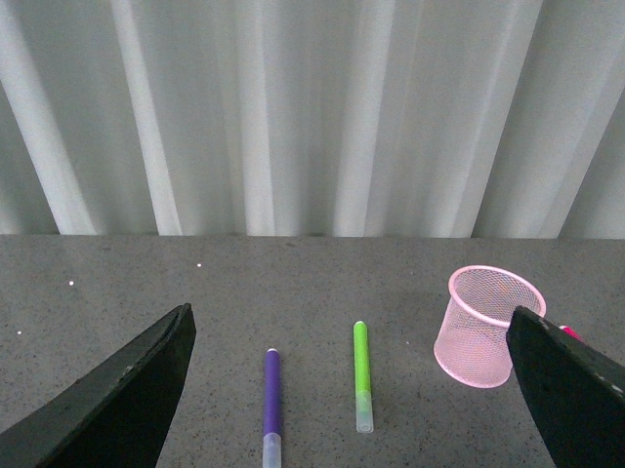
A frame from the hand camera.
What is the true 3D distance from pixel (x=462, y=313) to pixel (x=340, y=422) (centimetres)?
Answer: 15.5 cm
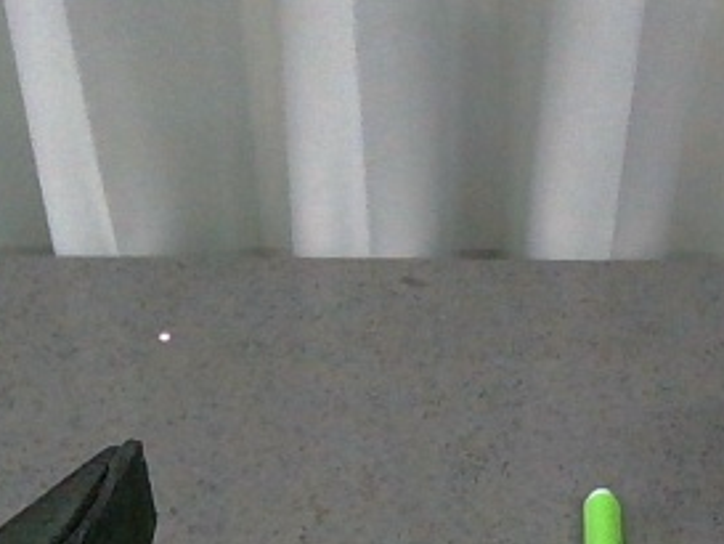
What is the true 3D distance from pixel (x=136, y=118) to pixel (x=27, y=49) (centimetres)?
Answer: 6.8 cm
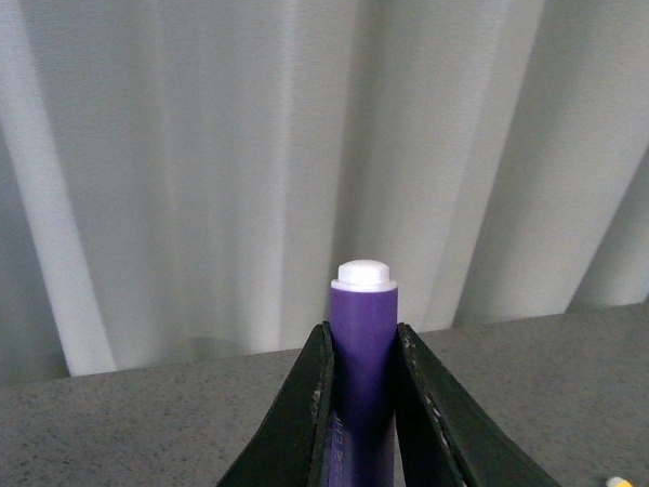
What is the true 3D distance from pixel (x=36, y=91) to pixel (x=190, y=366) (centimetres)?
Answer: 26.6 cm
